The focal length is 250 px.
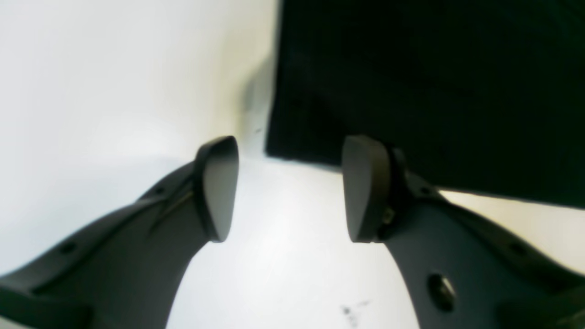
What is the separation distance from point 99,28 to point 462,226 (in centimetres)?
21.2

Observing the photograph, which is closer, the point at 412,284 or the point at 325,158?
the point at 412,284

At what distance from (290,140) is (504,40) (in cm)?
19.9

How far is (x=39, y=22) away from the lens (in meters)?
0.146

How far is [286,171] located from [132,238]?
0.333 ft

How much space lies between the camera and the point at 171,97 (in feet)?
0.497

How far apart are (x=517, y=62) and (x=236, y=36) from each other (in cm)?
21.6

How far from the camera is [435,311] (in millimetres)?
69

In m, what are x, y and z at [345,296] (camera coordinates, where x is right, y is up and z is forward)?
(0.029, -0.078, 0.149)

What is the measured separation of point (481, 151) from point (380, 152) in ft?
0.416

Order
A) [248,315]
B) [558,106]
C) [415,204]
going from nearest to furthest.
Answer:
[415,204] → [248,315] → [558,106]

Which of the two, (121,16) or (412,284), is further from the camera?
(121,16)

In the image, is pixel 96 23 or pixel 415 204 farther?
pixel 96 23

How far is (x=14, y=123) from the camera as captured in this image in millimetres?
134

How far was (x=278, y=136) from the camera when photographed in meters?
0.159

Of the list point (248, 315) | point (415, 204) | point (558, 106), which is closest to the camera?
point (415, 204)

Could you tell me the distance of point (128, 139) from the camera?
0.143 meters

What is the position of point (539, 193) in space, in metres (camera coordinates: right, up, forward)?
(0.188, -0.021, 0.190)

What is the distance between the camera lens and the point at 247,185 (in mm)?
150

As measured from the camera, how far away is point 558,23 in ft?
0.720

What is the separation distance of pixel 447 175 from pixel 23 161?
0.247 m

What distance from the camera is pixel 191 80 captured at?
15.5 centimetres

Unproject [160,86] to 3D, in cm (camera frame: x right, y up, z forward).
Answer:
(-8.4, 5.0, 15.2)
